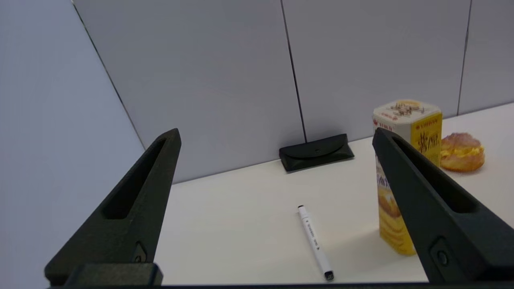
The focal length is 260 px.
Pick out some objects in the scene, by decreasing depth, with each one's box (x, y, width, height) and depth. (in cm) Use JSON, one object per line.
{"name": "bread bun", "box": [441, 133, 44, 39], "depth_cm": 47.5}
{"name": "white marker pen", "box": [298, 205, 36, 76], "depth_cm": 38.1}
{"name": "yellow carton box", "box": [373, 100, 69, 155], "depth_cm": 27.2}

